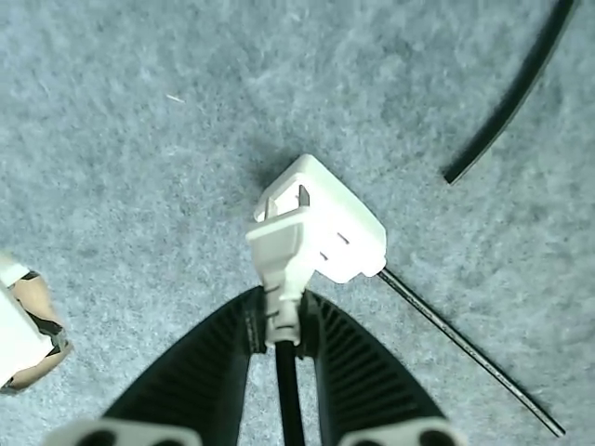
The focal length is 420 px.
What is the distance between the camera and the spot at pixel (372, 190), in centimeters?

16.9 cm

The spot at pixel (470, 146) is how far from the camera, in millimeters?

154 mm

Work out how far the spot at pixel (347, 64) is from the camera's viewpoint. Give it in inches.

5.9 in

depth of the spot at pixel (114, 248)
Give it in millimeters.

204 mm

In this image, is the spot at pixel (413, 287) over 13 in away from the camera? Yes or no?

no

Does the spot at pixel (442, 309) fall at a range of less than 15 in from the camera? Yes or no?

yes

